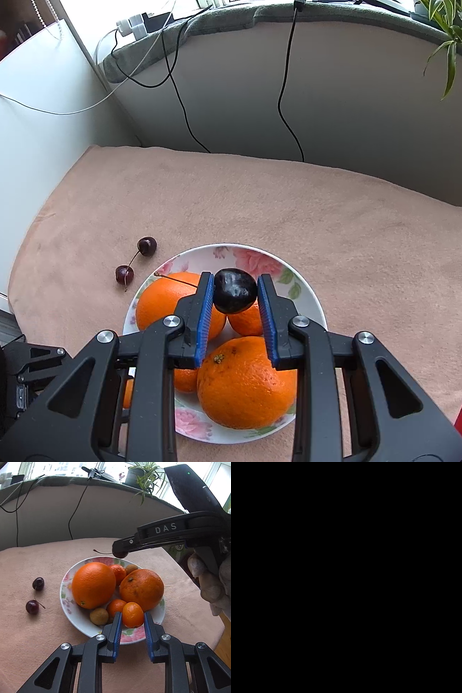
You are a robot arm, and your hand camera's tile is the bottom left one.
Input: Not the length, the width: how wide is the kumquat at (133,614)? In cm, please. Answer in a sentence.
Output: The real width of the kumquat at (133,614) is roughly 2.3 centimetres.
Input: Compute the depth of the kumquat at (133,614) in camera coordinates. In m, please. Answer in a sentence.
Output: The kumquat at (133,614) sits 0.114 metres from the camera.
